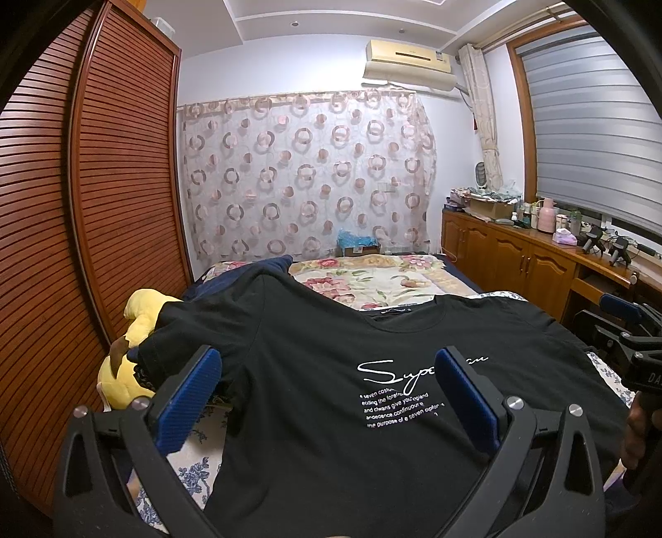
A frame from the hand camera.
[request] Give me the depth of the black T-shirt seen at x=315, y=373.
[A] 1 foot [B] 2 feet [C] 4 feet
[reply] [A] 1 foot
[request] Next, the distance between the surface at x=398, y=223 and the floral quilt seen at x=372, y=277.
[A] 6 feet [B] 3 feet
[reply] [B] 3 feet
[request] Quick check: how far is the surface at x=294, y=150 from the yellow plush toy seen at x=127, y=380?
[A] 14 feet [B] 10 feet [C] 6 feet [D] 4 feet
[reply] [C] 6 feet
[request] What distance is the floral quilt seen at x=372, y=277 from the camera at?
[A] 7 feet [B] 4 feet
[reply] [B] 4 feet
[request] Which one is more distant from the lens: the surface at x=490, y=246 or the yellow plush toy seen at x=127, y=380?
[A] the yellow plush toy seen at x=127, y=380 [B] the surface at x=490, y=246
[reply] [B] the surface at x=490, y=246
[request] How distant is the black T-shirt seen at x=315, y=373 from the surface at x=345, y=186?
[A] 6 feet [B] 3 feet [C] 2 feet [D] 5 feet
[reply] [A] 6 feet
